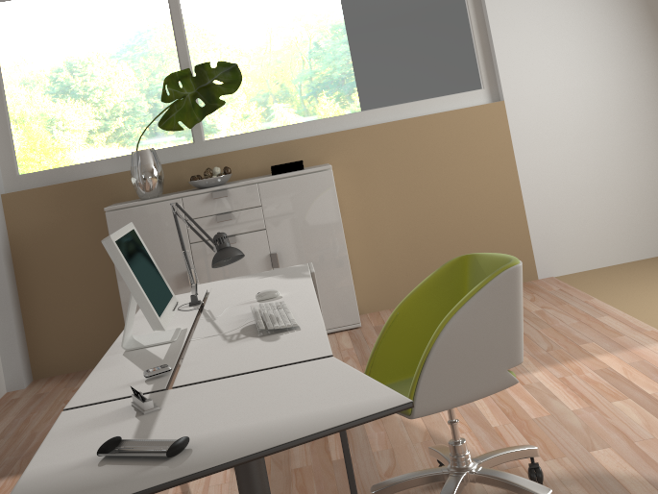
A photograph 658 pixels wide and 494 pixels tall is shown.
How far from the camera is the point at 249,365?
104 inches

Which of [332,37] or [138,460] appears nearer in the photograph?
[138,460]

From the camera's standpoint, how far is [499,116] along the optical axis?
19.8 ft

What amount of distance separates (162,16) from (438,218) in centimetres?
245

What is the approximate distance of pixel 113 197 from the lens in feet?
19.4

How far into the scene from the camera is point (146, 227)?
5.60 metres

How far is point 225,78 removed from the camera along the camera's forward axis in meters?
5.64

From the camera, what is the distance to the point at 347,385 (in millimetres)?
2284

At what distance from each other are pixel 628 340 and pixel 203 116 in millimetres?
2950

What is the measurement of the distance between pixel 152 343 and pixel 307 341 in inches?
26.8

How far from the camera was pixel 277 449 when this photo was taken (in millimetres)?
1961

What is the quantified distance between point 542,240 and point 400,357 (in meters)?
3.38

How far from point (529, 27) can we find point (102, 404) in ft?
14.8

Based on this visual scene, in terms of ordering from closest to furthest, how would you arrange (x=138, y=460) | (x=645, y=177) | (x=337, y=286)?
(x=138, y=460) → (x=337, y=286) → (x=645, y=177)

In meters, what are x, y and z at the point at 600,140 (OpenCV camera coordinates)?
(1.97, -0.76, 6.11)

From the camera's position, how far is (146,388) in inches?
103

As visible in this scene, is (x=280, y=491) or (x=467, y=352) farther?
(x=280, y=491)

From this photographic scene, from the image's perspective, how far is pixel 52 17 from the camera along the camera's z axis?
5839mm

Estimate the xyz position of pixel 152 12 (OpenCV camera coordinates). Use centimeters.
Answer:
(-127, -167, 588)

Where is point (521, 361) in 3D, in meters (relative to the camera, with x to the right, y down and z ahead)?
(0.63, 0.37, 2.89)

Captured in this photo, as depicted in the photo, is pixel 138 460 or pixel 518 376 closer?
pixel 138 460

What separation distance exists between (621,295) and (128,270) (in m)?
3.48

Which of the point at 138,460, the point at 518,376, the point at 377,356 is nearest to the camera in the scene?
the point at 138,460
